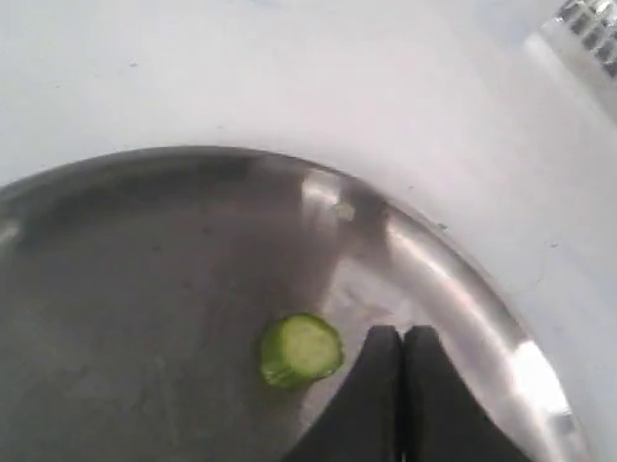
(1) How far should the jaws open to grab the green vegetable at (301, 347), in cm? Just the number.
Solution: 2.8
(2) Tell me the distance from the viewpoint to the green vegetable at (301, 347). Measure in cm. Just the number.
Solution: 19.9
